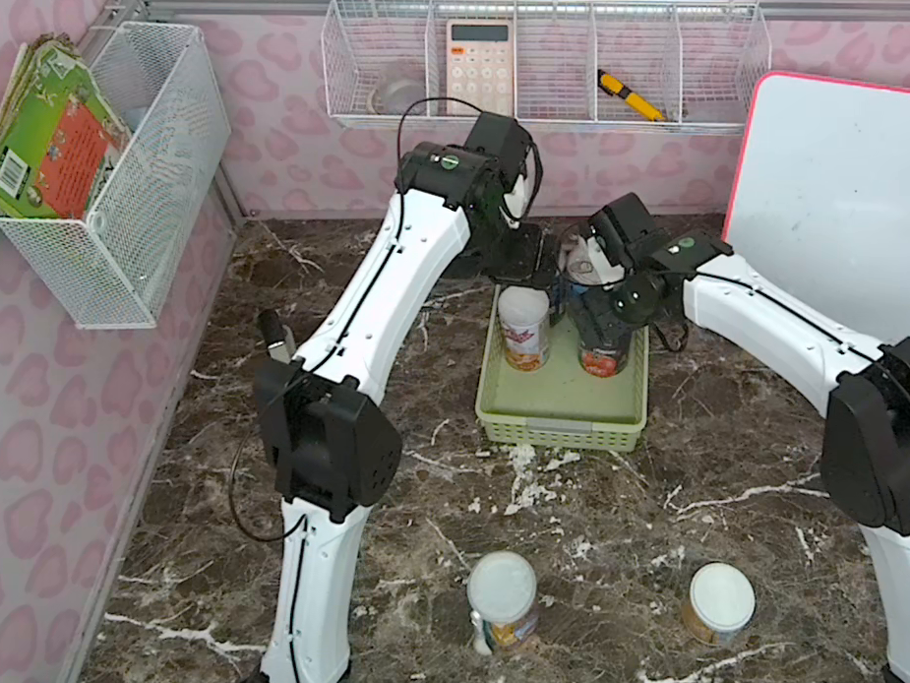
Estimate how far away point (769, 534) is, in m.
0.888
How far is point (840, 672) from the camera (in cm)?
79.2
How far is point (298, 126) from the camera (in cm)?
114.6
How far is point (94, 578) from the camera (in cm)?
90.5
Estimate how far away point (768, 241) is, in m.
0.949
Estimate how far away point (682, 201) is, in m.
1.259
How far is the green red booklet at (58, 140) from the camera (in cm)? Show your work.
Physical size ≈ 17.5 cm
Edges: (32, 219), (84, 61)
Size in the image = √((84 - 32)² + (219 - 61)²) = 166 px
Focal length ≈ 740 px
Depth = focal length · physical size / size in the image = 740 · 17.5 / 166 = 78.0 cm
